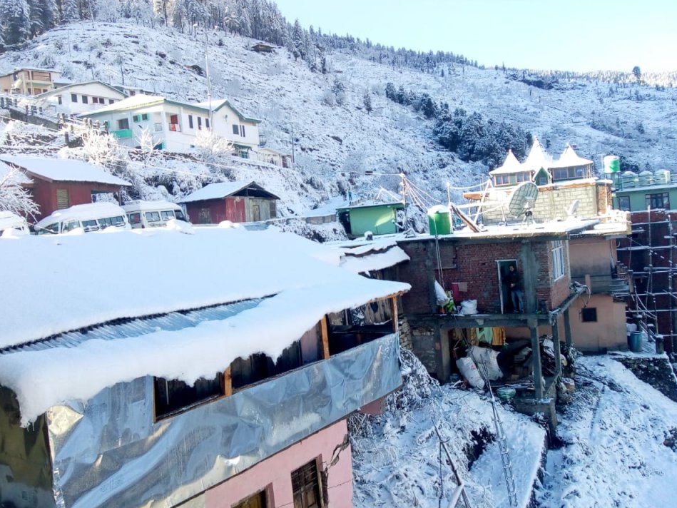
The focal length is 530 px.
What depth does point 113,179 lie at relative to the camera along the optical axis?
99.3 ft

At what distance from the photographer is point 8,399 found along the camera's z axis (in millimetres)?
5121

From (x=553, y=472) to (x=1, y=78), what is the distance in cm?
5769

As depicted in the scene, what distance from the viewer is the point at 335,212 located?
121 ft

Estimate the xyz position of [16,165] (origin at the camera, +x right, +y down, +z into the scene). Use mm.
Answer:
(-16629, -4581, 27564)

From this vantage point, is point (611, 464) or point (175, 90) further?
point (175, 90)

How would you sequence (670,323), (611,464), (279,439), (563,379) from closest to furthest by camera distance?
(279,439) → (611,464) → (563,379) → (670,323)

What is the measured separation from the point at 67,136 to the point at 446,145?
4998 cm

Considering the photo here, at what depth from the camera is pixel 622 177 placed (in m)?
40.2

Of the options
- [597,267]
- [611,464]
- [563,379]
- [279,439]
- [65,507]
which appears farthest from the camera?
[597,267]

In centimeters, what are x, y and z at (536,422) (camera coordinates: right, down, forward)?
(595, 506, 1591)

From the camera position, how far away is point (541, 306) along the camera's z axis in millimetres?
16781

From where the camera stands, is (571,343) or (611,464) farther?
(571,343)

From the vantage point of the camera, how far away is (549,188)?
3054 centimetres

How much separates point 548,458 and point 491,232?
23.8 ft

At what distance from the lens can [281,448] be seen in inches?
295

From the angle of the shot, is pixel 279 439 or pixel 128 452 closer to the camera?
pixel 128 452

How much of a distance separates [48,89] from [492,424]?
171 feet

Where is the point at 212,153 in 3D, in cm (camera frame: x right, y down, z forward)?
(-990, -792, 4182)

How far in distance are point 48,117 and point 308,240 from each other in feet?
120

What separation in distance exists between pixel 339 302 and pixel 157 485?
12.1ft

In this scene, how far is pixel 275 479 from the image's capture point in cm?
857

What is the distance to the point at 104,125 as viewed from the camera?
4151 cm
